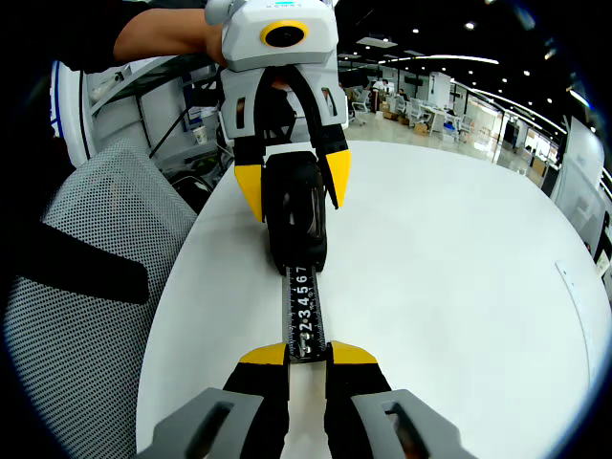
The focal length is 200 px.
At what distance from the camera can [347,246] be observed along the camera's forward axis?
0.19m

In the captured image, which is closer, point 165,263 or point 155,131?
point 165,263

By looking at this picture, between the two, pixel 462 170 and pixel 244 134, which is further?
pixel 462 170

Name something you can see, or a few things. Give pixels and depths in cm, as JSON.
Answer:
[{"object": "blade", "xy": [304, 311], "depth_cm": 13.4}, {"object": "case", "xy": [295, 215], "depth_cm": 14.3}]

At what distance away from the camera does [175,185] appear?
70.0 centimetres

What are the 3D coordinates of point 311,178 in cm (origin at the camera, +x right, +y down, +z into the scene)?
(0.2, -4.6, 13.8)

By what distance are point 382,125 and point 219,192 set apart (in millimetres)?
4234

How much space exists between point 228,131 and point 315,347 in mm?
163

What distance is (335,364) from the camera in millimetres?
78

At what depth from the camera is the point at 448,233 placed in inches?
7.80

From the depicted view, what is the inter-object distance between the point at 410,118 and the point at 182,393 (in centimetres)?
492.8

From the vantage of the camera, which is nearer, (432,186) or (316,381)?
(316,381)

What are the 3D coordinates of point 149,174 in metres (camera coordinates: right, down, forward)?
(-0.211, -0.092, 0.198)

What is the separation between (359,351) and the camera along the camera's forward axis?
0.09 m

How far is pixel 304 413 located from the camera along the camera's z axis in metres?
0.10

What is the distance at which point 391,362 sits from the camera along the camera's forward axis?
114mm

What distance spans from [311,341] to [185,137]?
68.55 inches

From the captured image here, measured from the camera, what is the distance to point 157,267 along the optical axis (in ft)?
0.63
